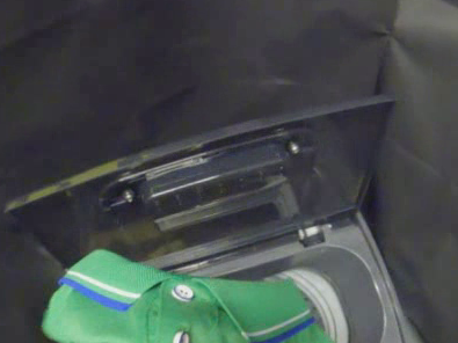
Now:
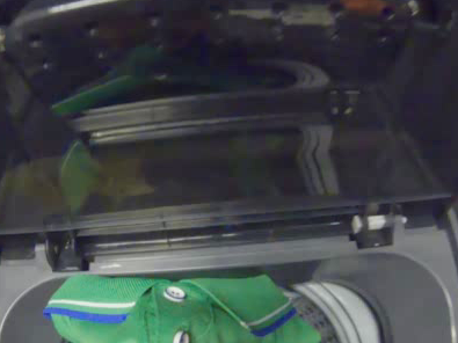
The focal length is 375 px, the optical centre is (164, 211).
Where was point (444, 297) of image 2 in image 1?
[365, 265]
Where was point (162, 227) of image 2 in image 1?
[196, 256]
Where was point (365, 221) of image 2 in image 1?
[305, 232]
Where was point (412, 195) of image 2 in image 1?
[332, 211]
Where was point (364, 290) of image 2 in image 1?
[319, 269]
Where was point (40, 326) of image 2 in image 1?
hidden
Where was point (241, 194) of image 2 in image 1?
[235, 232]
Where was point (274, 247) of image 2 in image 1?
[258, 255]
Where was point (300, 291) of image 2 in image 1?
[281, 277]
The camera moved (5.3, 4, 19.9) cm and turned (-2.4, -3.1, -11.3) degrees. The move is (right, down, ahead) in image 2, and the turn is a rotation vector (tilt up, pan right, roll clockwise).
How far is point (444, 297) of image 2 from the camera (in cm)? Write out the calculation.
In image 1: (365, 265)
Lens distortion: too large to triangulate
Estimated depth ≈ 20.3 cm
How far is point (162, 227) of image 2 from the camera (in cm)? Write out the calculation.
In image 1: (196, 256)
Lens distortion: too large to triangulate
Estimated depth ≈ 25.0 cm
